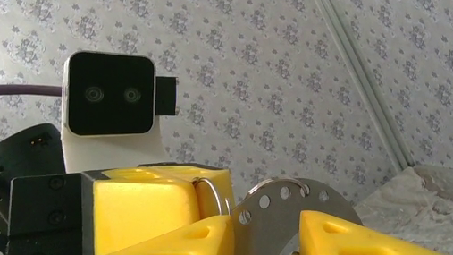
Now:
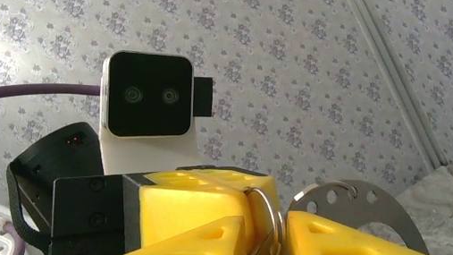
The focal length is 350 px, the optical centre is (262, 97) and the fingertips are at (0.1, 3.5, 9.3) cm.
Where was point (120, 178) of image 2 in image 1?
[79, 176]
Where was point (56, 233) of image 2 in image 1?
[13, 231]
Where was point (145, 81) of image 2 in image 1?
[106, 81]
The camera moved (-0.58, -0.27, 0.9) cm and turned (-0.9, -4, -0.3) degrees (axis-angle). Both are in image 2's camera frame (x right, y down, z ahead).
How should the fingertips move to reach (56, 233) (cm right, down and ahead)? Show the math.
In image 1: (13, 231)
Lens distortion: small
Corrected for the turn = (13, 231) rotated by (0.9, 4, 0.3) degrees = (49, 218)
Shift in y = 218 - 233 = -15 px
Pixels from centre = 218 - 97 = 121 px
Depth = (focal length × move down - pixels from centre × move ahead) / shift = (350 × (-0.27) - 121 × 0.9) / (-15) = (-94.5 - 108.9) / (-15) = -203.4 / (-15) = 13.6 cm
Right of the camera = (x - centre x) × depth / focal length = (56 - 262) × 13.6 / 350 = -8.0 cm
Down from the camera = (y - centre y) × depth / focal length = (233 - 97) × 13.6 / 350 = 5.3 cm
Offset = (right, down, depth) - fingertips = (-8.0, 5.3, 13.6) - (0.1, 3.5, 9.3) = (-8.1, 1.8, 4.3) cm
If I closed now, would that point be between the fingertips? no
